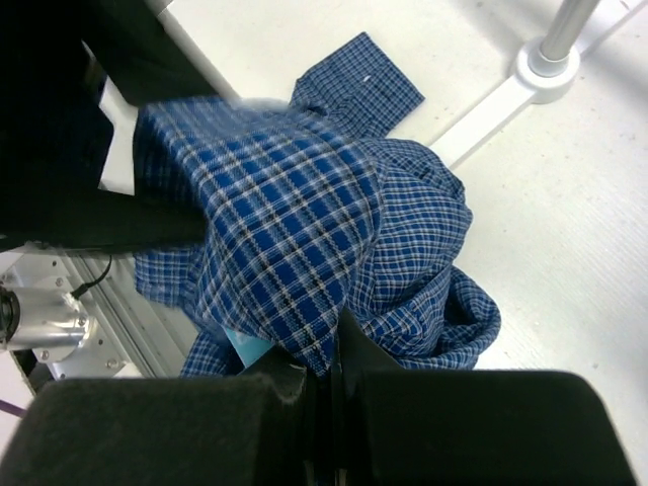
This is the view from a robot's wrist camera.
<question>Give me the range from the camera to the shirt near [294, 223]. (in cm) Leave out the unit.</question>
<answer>11.4</answer>
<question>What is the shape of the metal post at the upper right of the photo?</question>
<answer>The metal post is cylindrical.</answer>
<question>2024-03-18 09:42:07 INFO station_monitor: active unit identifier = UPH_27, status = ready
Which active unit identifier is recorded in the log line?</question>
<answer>UPH_27</answer>
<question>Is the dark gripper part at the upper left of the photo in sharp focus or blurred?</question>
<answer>The dark gripper part at the upper left appears blurred.</answer>
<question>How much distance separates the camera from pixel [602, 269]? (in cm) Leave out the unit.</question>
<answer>35.3</answer>
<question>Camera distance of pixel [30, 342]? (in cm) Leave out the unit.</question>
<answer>40.8</answer>
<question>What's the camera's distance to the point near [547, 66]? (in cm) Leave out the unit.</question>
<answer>36.0</answer>
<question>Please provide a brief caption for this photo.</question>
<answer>Robot gripper holding blue checked fabric</answer>
